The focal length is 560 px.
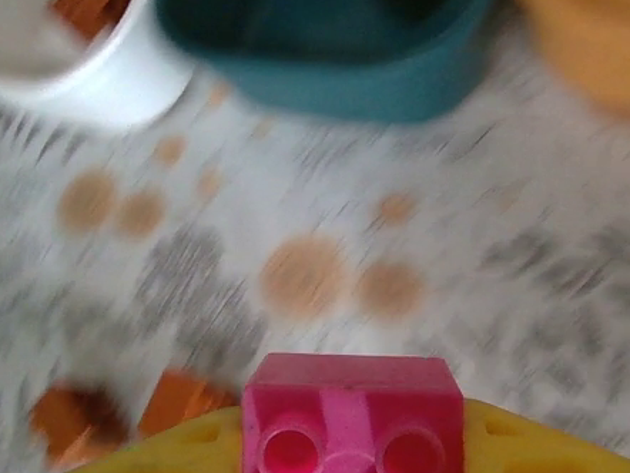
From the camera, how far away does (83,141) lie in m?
0.345

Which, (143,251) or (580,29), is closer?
(580,29)

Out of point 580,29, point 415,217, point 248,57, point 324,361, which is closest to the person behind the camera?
point 324,361

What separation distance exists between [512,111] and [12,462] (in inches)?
11.64

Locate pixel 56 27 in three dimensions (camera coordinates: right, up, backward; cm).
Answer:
(-17.8, 14.4, -38.6)

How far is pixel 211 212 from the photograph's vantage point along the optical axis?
292mm

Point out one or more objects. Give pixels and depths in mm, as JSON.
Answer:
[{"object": "pink brick", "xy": [351, 445], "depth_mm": 77}]

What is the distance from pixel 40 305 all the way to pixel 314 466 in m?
0.278

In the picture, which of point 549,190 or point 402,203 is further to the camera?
point 402,203

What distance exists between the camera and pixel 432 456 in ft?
0.245

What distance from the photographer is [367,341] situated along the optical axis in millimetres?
240

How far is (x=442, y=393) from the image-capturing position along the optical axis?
77mm

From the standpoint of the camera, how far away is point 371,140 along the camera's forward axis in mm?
273

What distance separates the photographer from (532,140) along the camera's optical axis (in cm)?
24.4

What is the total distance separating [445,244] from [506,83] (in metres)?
0.085

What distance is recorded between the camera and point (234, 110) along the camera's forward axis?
12.24 inches

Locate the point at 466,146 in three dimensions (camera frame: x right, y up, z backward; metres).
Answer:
(0.071, 0.042, -0.254)

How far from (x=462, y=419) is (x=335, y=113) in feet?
0.667
